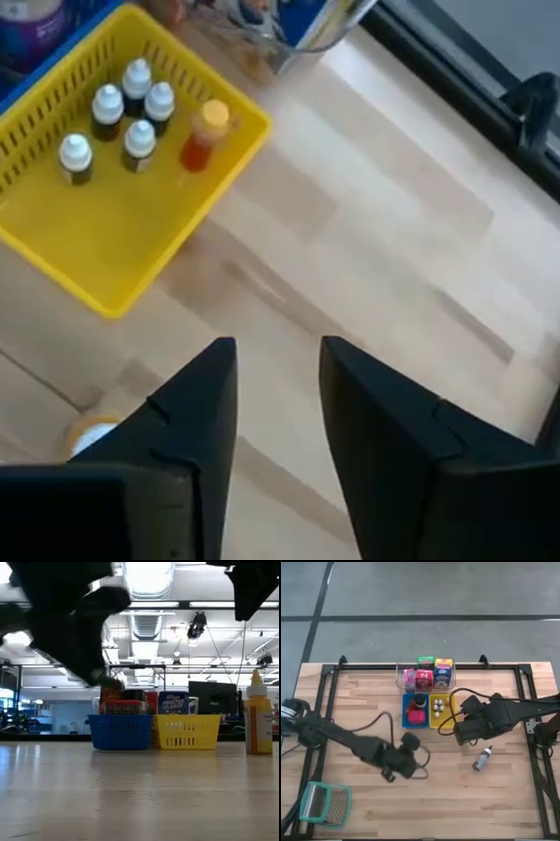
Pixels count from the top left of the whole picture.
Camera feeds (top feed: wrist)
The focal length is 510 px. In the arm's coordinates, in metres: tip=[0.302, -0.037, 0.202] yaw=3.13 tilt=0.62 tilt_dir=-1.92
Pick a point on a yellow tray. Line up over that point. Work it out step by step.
Yellow tray: pixel (83, 234)
Going straight down, the gripper lands at: (180, 380)
Error right in the image ≈ -0.063 m
Error up in the image ≈ 0.088 m
Image right, in the arm's axes = (cos(yaw), sin(yaw)) = (cos(3.13), sin(3.13)) = (-1.000, 0.012)
Image up, in the arm's axes = (-sin(yaw), cos(yaw)) = (-0.012, -1.000)
Move = error right × image right + error up × image up = -0.063 × (-1.000, 0.012) + 0.088 × (-0.012, -1.000) = (0.062, -0.089) m
Goal = tip + move = (0.302, -0.037) + (0.062, -0.089) = (0.364, -0.126) m
Distance to move = √(0.062² + (-0.089)²) = 0.108 m
Already lined up (within 0.02 m)? 0.108 ≥ 0.02, so no
